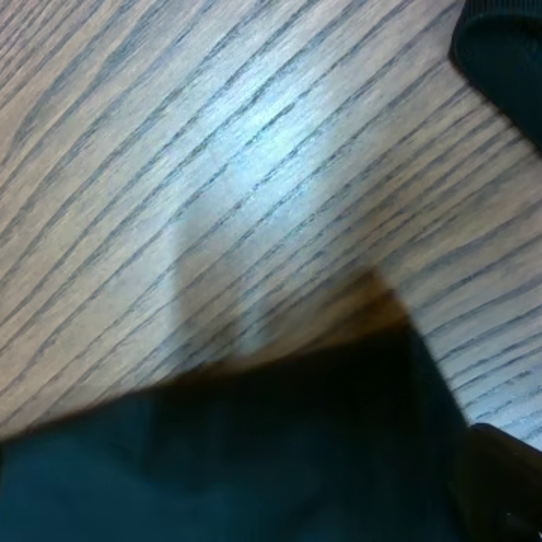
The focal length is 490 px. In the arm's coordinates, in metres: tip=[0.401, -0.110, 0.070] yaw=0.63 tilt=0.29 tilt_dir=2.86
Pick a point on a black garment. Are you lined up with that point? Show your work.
Black garment: pixel (295, 450)
Where the gripper would land: (267, 326)
Error right in the image ≈ 0.011 m
Error up in the image ≈ -0.044 m
Image right, in the arm's axes = (cos(yaw), sin(yaw)) = (cos(0.63), sin(0.63)) = (0.808, 0.589)
Image up, in the arm's axes = (-sin(yaw), cos(yaw)) = (-0.589, 0.808)
Move = error right × image right + error up × image up = 0.011 × (0.808, 0.589) + (-0.044) × (-0.589, 0.808) = (0.035, -0.029) m
Target = tip + move = (0.401, -0.110) + (0.035, -0.029) = (0.436, -0.139) m
Distance to move = √(0.035² + (-0.029)²) = 0.045 m
Lined up (within 0.02 m)? 0.045 ≥ 0.02, so no
